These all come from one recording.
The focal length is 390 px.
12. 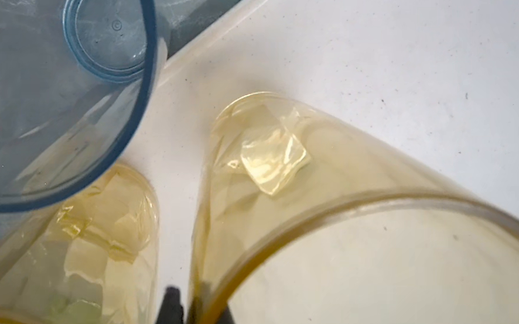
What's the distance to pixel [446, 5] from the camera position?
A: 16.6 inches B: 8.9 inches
B
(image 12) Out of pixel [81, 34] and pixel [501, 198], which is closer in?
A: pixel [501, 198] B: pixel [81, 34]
B
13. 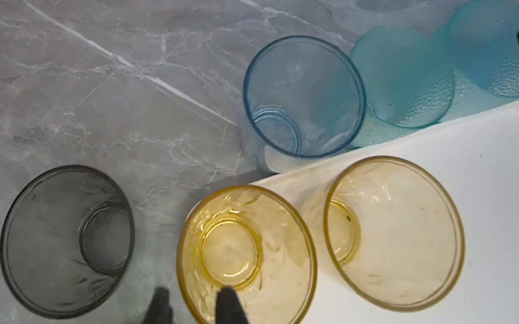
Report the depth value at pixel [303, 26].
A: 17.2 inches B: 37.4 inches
A
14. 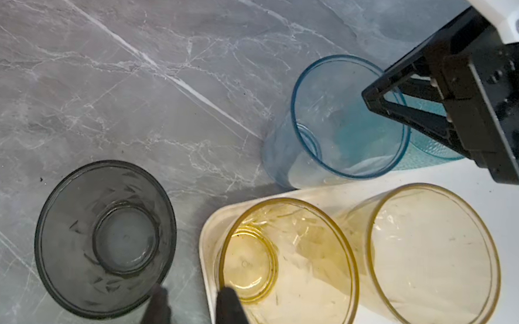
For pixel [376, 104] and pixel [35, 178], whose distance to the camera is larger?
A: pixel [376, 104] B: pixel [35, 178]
B
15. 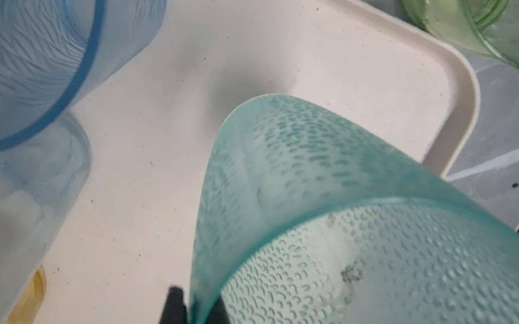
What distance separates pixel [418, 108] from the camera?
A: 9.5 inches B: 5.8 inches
A
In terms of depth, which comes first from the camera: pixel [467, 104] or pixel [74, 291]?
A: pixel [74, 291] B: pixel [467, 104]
B
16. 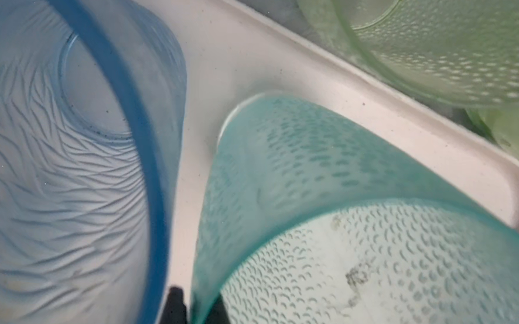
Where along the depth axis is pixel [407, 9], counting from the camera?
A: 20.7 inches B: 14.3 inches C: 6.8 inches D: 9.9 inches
C
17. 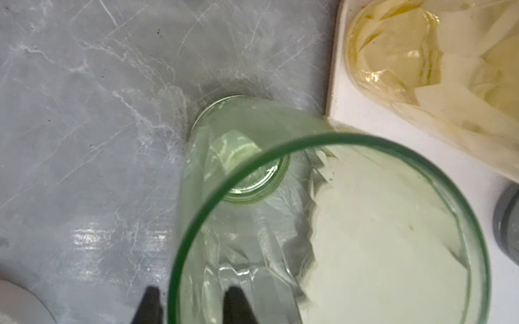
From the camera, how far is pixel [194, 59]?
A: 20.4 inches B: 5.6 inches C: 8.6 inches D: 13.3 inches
C
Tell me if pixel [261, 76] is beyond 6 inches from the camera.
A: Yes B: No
A
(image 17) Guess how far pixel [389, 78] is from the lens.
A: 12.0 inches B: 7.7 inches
B
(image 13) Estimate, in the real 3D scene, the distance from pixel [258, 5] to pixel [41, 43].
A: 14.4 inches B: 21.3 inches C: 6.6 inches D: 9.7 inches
D
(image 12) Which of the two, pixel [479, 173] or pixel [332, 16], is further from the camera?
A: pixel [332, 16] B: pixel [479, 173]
B
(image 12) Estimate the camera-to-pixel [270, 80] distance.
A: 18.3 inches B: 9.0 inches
B
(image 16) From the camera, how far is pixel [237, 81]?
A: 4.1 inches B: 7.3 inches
B
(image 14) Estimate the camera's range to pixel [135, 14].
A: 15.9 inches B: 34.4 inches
A
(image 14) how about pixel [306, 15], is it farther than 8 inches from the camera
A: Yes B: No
A
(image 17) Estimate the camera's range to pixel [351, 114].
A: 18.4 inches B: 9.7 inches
B
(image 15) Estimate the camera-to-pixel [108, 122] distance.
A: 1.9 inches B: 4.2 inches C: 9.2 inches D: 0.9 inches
C
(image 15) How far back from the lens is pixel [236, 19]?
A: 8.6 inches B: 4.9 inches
A
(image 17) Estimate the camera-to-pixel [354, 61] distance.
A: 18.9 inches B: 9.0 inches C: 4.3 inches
B
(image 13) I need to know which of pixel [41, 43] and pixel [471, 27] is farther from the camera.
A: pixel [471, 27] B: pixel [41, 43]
B
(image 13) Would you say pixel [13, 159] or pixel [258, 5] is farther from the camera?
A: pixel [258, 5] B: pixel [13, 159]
A
